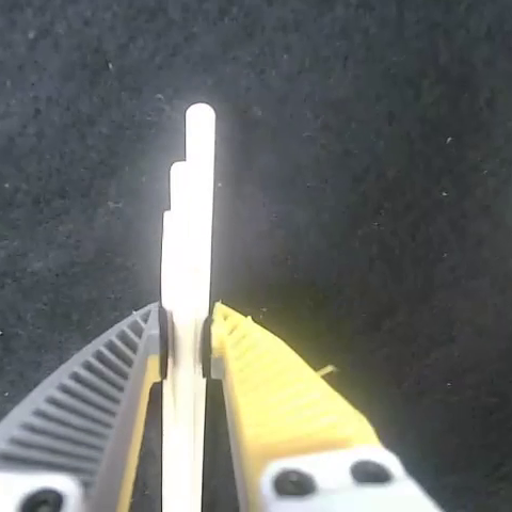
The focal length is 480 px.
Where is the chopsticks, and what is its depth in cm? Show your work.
Position in the image: (193, 213)
Endpoints: (161, 307), (209, 308)
Apparent size = √((209 - 161)² + (308 - 307)²) = 48 px
Real size ≈ 1.2 cm
Depth = focal length × real size / apparent size = 480 × 1.2 / 48 = 12.0 cm
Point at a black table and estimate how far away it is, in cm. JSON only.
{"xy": [427, 160], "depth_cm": 12.9}
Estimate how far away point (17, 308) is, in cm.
13.1
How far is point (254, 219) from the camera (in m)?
0.13
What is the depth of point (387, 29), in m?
0.12
